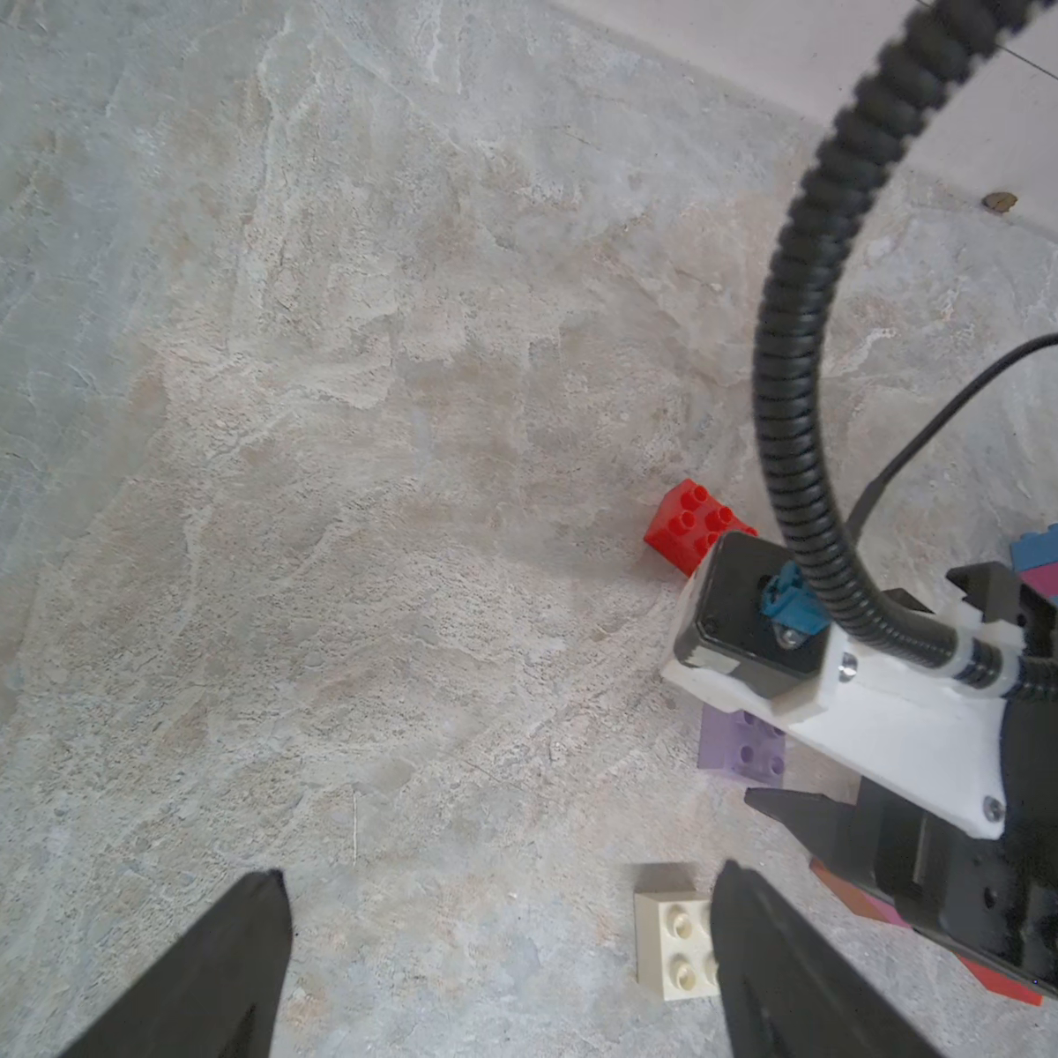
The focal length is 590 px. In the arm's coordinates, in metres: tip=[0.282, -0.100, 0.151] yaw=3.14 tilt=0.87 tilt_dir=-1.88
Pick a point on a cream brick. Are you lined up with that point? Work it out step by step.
Cream brick: pixel (676, 935)
Where the gripper would land, going straight down: (379, 829)
Gap right in the picture: about 0.111 m
Gap up in the picture: about -0.037 m
Picture right, in the arm's axes = (cos(yaw), sin(yaw)) = (cos(3.14), sin(3.14)) = (-1.000, 0.002)
Picture up, in the arm's axes = (-sin(yaw), cos(yaw)) = (-0.002, -1.000)
Move = gap right * picture right + gap up * picture up = 0.111 * (-1.000, 0.002) + (-0.037) * (-0.002, -1.000) = (-0.111, 0.037) m
New position = tip + move = (0.282, -0.100) + (-0.111, 0.037) = (0.171, -0.063) m
Distance to move = sqrt((-0.111)^2 + 0.037^2) = 0.117 m
Lined up (within 0.02 m)? 0.117 >= 0.02, so no
